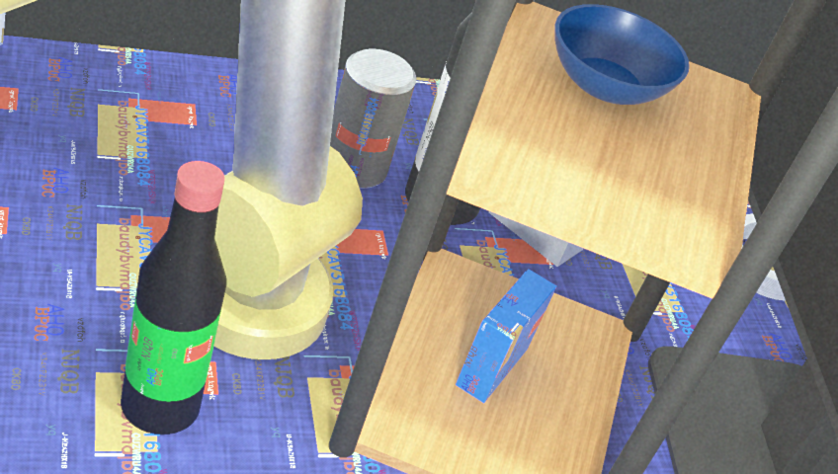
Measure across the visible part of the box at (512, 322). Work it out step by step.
Physical size ≈ 11.1 cm
Endpoints: (468, 392), (541, 277)
Apparent size = sqrt((541 - 468)^2 + (392 - 277)^2) = 136 px
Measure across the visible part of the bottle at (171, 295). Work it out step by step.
Physical size ≈ 5.8 cm
Endpoints: (136, 289), (222, 306)
Apparent size = sqrt((222 - 136)^2 + (306 - 289)^2) = 88 px
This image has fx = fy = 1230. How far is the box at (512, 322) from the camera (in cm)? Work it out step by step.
Distance from the camera = focal length * physical size / apparent size = 1230 * 11.1 / 136 = 100.4 cm
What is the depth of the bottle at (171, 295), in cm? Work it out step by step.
Distance from the camera = focal length * physical size / apparent size = 1230 * 5.8 / 88 = 81.1 cm
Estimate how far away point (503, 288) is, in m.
1.11
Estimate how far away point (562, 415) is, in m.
1.01
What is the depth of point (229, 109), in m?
1.22
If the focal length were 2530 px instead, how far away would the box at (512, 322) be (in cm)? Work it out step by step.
Distance from the camera = focal length * physical size / apparent size = 2530 * 11.1 / 136 = 206.5 cm
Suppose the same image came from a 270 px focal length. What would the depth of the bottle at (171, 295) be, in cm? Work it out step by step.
Distance from the camera = focal length * physical size / apparent size = 270 * 5.8 / 88 = 17.8 cm
